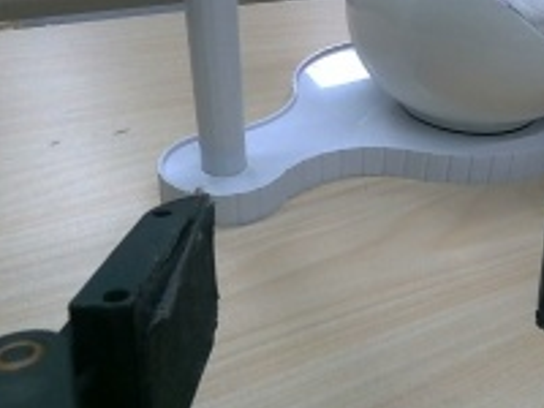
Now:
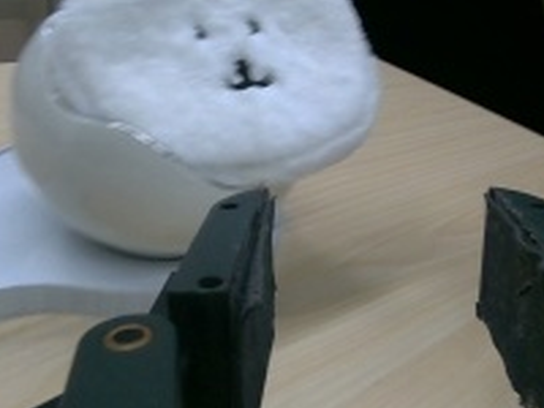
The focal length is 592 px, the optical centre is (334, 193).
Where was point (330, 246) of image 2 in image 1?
out of view
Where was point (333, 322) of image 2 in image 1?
out of view
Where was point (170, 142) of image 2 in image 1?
out of view
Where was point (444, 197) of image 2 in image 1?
out of view
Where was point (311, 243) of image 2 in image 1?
out of view
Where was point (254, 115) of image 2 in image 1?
out of view
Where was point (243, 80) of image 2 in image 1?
out of view
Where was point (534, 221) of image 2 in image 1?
on the gripper
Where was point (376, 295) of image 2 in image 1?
out of view
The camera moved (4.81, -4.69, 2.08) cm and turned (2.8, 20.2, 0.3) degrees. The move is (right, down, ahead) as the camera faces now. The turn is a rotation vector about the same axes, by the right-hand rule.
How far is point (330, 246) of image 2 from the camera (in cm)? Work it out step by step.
Match in image 1: out of view, so can't triangulate
Depth ≈ 35.0 cm
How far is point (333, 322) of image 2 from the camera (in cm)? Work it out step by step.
Match in image 1: out of view, so can't triangulate
Depth ≈ 29.1 cm
